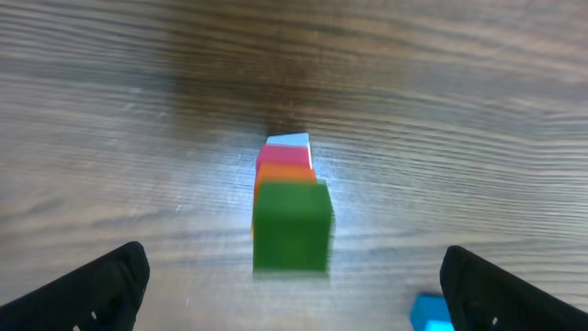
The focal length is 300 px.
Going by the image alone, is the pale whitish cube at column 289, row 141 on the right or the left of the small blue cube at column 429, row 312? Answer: left
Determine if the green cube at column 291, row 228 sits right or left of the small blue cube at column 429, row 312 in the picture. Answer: left
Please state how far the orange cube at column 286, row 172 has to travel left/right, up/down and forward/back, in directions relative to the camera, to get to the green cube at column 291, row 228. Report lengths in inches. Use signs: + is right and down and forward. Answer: (+0.1, +0.7, -1.4)
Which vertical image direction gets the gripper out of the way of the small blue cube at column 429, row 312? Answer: up
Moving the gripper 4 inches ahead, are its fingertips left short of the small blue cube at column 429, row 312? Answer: No
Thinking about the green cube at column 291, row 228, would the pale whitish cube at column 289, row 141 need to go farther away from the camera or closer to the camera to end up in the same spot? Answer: closer
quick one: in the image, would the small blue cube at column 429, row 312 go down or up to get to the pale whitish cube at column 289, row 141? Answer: up
